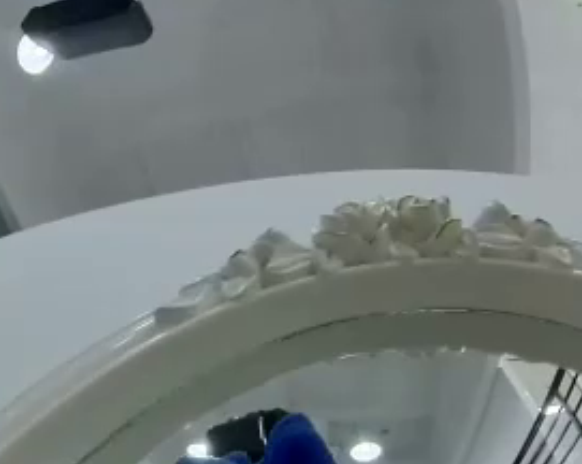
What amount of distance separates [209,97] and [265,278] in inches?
154.48

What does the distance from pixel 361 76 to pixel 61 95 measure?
3339 mm

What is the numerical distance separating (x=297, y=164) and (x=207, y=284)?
12.930ft

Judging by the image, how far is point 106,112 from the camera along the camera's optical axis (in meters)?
3.632

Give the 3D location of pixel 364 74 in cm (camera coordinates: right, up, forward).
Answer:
(79.8, 167.5, 367.7)

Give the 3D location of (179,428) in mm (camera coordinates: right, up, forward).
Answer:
(-64, -117, 164)

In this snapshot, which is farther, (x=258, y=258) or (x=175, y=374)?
(x=258, y=258)

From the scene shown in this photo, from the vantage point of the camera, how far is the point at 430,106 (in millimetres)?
3793

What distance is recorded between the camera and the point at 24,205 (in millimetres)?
3724

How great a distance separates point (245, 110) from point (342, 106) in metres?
1.027

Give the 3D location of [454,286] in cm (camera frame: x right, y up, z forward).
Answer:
(10.3, -2.9, 20.7)

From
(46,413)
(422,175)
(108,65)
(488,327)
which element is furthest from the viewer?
(108,65)

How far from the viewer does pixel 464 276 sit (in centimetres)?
20.6

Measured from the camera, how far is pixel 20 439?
92 mm

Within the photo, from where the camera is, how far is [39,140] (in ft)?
11.651

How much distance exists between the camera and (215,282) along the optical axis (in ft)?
0.671

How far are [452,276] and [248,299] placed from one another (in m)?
0.128

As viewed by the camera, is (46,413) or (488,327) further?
(488,327)

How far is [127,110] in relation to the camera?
12.036 ft

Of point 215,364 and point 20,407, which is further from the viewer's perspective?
point 215,364

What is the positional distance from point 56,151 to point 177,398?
464.7 cm

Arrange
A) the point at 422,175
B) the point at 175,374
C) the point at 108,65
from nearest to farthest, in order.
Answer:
the point at 175,374, the point at 422,175, the point at 108,65

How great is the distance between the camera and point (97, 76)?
345.9 centimetres
